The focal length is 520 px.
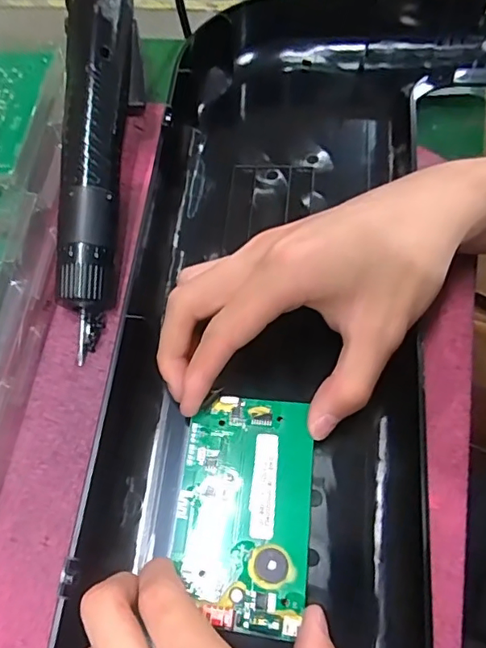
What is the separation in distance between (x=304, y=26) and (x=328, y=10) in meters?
0.02

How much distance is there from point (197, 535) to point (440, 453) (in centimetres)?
12.1

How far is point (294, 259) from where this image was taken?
0.23 metres

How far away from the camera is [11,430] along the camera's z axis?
0.26 meters

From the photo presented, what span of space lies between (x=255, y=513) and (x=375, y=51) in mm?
313

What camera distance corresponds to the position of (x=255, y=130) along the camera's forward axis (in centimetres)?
37.2

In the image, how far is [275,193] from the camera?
13.54 inches

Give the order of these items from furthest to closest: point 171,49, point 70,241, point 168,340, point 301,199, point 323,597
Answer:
1. point 171,49
2. point 301,199
3. point 70,241
4. point 168,340
5. point 323,597

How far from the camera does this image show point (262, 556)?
21.5cm

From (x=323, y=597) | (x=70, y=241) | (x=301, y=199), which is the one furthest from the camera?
(x=301, y=199)

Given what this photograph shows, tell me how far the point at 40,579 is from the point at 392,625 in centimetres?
16.0

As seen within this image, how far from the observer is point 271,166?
1.146 ft

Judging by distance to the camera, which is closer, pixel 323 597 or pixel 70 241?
pixel 323 597

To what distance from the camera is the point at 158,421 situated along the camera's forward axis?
0.26 meters

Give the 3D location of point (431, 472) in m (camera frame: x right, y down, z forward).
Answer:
(0.087, 0.071, 0.248)

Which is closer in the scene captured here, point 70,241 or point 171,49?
point 70,241

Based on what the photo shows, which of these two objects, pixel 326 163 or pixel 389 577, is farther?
pixel 326 163

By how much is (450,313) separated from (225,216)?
0.14m

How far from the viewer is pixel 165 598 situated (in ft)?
0.56

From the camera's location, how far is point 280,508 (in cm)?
23.1

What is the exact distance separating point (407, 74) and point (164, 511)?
1.034 ft

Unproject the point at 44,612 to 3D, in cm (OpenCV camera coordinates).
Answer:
(-9.2, 13.4, 21.5)

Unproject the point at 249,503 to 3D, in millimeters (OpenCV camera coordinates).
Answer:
(3, 83, 233)
